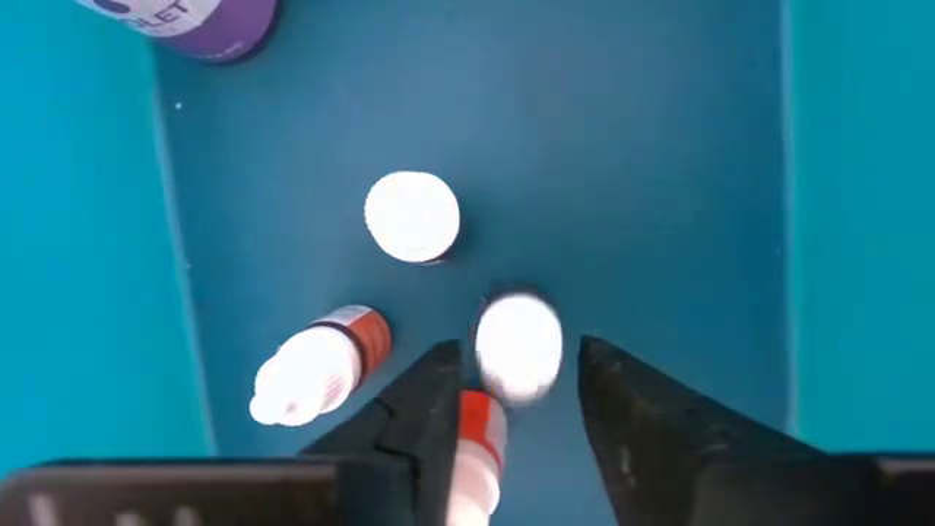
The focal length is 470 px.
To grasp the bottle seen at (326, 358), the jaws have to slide left.
